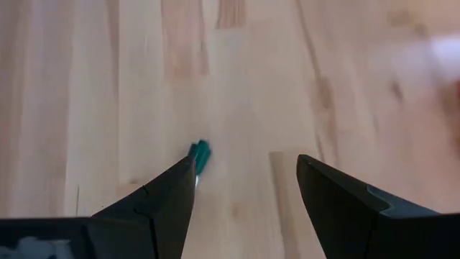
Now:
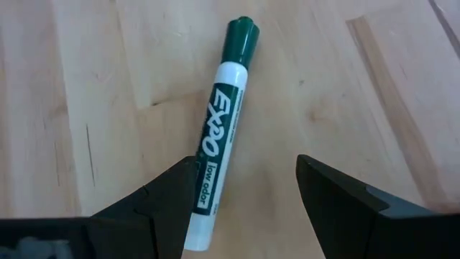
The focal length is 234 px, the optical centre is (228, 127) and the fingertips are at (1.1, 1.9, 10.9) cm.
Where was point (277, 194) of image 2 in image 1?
out of view
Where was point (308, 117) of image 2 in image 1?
[232, 211]
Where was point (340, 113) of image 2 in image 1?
[252, 213]
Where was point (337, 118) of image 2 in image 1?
[250, 216]
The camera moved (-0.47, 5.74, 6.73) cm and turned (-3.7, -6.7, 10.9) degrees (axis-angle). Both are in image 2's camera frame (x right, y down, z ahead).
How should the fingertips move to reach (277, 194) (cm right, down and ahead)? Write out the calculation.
In image 1: out of view, so can't triangulate
Depth by eye ≈ 11.6 cm
Right of the camera = (x - centre x) · depth / focal length = (277 - 228) · 11.6 / 234 = 2.4 cm
Down from the camera = (y - centre y) · depth / focal length = (194 - 127) · 11.6 / 234 = 3.3 cm
Offset = (right, down, depth) - fingertips = (2.4, 3.3, 11.6) - (1.1, 1.9, 10.9) = (1.3, 1.4, 0.7) cm
Is that point where the fingertips would close? maybe
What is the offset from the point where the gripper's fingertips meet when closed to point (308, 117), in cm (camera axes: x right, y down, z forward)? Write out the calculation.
In image 1: (232, 211)
Lens distortion: small
With the camera's turn undone = (232, 211) rotated by (3.7, 6.7, -10.9) degrees = (273, 190)
Disparity in y = 190 - 117 = 73 px
Pixels from centre = 190 - 127 = 63 px
Depth = (focal length · move down - pixels from centre · move ahead) / disparity = (234 · 5.74 - 63 · 6.73) / 73 = (1343.16 - 423.99) / 73 = 919.17 / 73 = 12.6 cm
Right of the camera = (x - centre x) · depth / focal length = (308 - 228) · 12.6 / 234 = 4.3 cm
Down from the camera = (y - centre y) · depth / focal length = (117 - 127) · 12.6 / 234 = -0.5 cm
Offset = (right, down, depth) - fingertips = (4.3, -0.5, 12.6) - (1.1, 1.9, 10.9) = (3.2, -2.4, 1.7) cm
Is that point where the fingertips would close? no
